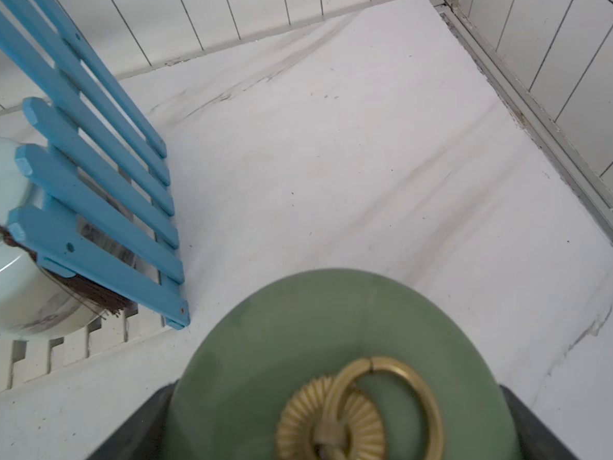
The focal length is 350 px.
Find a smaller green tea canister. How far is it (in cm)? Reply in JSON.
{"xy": [339, 408], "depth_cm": 6.4}
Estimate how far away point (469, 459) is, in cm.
6.6
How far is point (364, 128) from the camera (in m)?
0.392
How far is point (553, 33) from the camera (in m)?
0.397
